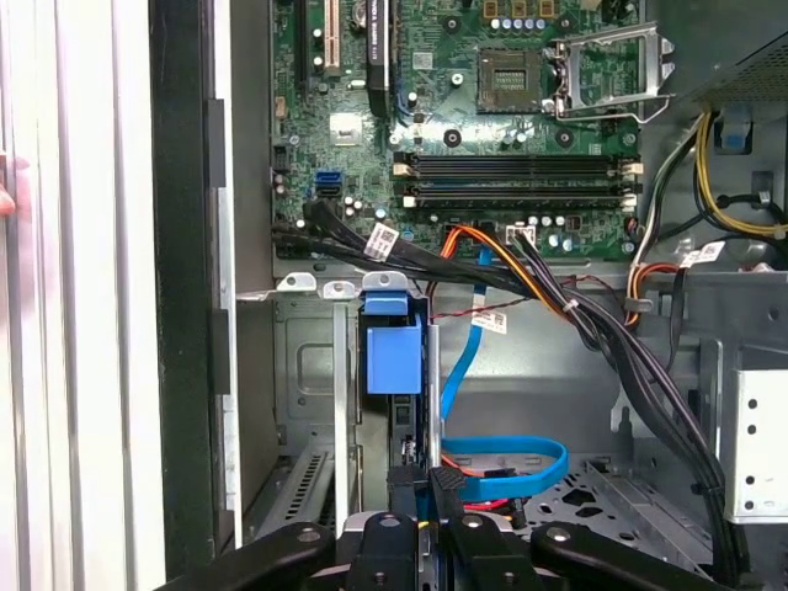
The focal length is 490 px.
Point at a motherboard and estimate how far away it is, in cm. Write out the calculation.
Location: (416, 122)
Edge pixels: (273, 130), (638, 130)
Size in the image = 638 - 273 = 365 px
Real size ≈ 24.6 cm
Depth = focal length · real size / size in the image = 490 · 24.6 / 365 = 33.0 cm
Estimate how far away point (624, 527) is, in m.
0.27
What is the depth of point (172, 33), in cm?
17.1
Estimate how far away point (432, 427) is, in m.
0.20
